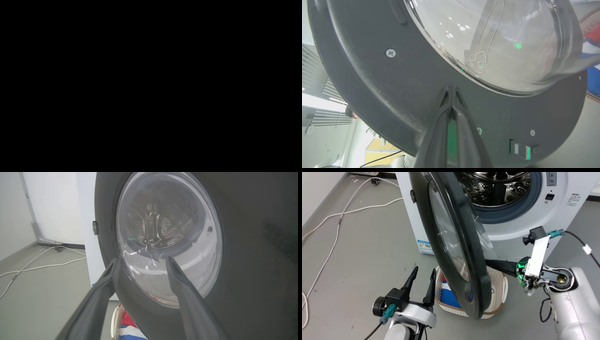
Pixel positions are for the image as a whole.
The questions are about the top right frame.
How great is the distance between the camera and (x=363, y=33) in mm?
104

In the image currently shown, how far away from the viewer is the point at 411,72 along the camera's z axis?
0.364 feet

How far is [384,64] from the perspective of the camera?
0.103 metres

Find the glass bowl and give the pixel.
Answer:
(488, 35)
